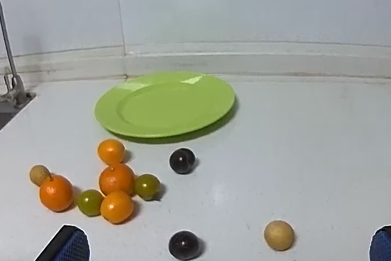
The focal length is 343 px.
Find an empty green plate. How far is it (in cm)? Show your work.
Position in the image: (165, 105)
Opposite edges: (93, 109), (236, 102)
Span in the image = sqrt((236 - 93)^2 + (109 - 102)^2) = 143 px
True span: about 22.0 cm
Depth = focal length * true span / span in the image = 343 * 22.0 / 143 = 52.8 cm
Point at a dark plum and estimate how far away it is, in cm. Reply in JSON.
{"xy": [182, 160], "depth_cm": 38.3}
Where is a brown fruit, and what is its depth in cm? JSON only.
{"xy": [39, 173], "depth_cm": 36.4}
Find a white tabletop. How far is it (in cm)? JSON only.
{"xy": [336, 166], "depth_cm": 39.8}
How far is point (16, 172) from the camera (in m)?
0.393
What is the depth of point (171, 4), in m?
0.601
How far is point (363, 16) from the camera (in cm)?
59.2
